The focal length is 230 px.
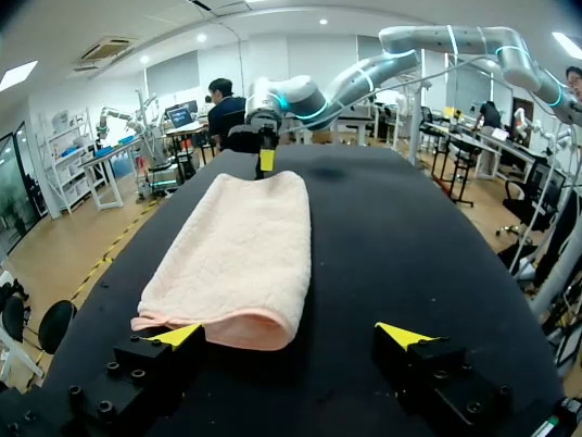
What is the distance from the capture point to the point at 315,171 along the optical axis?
58.8 cm

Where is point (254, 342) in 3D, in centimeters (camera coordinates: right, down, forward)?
(-3.3, 11.2, 18.4)

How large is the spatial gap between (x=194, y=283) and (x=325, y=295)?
5.93 inches

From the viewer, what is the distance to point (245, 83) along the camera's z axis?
397.4 cm

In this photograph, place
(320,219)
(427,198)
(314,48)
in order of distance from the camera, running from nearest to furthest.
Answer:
(320,219) → (427,198) → (314,48)

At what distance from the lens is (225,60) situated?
12.081ft

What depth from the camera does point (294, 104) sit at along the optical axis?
538 millimetres

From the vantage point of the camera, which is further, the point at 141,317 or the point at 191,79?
the point at 191,79

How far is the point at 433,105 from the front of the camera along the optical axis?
3917 millimetres

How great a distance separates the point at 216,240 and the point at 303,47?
491.2 cm

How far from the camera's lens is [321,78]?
13.328ft

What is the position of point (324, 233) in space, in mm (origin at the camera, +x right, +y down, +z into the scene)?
(51, 22, 353)

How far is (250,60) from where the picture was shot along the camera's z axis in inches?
147.46

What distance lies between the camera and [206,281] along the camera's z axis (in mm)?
243

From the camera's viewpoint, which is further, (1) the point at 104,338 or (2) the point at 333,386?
(1) the point at 104,338

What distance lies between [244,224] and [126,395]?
30.4cm

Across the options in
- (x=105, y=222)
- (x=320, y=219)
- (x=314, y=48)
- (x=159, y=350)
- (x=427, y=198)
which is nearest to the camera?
(x=159, y=350)

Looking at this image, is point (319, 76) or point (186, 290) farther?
point (319, 76)

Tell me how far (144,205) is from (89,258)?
0.916 m

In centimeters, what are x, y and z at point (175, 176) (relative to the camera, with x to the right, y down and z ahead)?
(-127.1, -48.7, 229.7)

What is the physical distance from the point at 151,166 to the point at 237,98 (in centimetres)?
144.5

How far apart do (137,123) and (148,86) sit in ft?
9.009

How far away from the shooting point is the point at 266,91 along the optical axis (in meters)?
0.553
